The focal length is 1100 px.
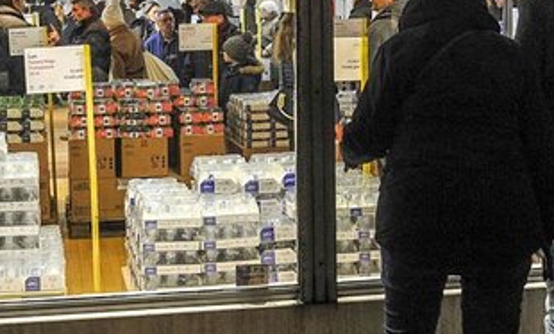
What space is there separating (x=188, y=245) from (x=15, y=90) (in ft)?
11.0

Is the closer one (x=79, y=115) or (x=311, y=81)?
(x=311, y=81)

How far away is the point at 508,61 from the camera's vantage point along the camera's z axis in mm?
2980

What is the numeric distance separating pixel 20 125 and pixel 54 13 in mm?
6326

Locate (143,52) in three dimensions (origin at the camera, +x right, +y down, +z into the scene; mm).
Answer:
(-1058, -910, 8676)

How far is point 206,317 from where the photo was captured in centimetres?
367

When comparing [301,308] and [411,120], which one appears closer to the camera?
[411,120]

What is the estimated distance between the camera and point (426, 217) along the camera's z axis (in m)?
2.99

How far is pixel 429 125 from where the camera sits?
118 inches

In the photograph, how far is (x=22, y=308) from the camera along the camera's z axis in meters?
3.56

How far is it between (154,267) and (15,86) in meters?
3.33

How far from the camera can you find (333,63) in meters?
3.72

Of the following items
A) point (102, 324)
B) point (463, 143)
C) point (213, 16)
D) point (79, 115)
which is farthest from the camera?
point (213, 16)

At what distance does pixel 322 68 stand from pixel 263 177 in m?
1.44

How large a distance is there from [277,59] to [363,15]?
3.48ft

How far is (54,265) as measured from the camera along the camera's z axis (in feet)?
15.5

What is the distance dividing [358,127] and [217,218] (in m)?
1.74

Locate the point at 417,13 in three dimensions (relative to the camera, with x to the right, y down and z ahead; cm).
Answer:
(38, -42, 306)

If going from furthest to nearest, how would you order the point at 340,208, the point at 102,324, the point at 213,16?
the point at 213,16 → the point at 340,208 → the point at 102,324

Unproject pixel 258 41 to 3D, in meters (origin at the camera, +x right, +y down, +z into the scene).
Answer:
(-0.20, -1.33, 11.72)

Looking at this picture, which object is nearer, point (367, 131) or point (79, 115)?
point (367, 131)

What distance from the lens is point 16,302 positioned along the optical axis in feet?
11.8

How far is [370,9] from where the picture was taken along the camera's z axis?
8.95 m
